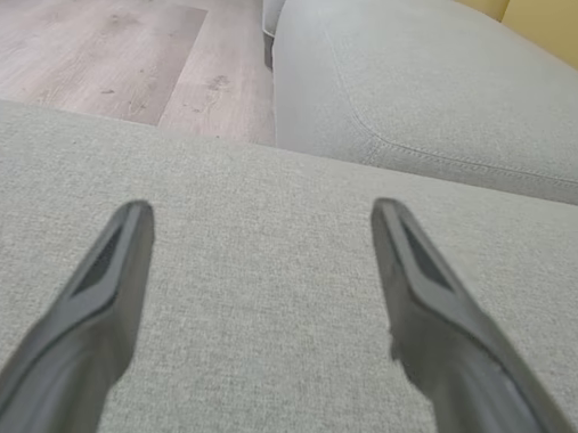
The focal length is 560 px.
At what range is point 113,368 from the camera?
0.080 meters

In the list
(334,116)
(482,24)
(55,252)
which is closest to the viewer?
(55,252)

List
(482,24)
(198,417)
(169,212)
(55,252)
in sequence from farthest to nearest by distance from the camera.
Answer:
1. (482,24)
2. (169,212)
3. (55,252)
4. (198,417)

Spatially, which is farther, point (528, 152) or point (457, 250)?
point (528, 152)

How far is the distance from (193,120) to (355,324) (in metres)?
1.113

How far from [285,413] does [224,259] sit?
0.300ft

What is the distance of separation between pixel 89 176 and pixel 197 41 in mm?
1644

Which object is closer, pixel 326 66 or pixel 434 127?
pixel 434 127

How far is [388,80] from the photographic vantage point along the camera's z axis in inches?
28.55

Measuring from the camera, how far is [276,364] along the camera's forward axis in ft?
0.766

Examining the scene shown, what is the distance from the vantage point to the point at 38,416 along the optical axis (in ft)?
0.205

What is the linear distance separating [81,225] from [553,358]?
0.786 feet

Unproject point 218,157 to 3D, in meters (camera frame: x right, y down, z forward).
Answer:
(-0.051, -0.042, 0.395)

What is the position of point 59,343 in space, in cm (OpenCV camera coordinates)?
(-3.0, 1.6, 7.2)

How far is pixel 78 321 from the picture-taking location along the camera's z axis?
0.248 feet

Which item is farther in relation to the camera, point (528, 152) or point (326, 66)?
point (326, 66)

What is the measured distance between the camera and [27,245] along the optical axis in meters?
0.260

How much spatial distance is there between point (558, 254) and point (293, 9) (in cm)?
110.7

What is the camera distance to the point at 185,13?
2139 mm

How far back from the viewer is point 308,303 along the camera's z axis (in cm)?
26.9

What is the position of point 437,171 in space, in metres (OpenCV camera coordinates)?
(0.158, -0.049, 0.607)

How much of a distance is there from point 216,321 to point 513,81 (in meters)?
0.692

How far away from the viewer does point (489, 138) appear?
0.638 meters
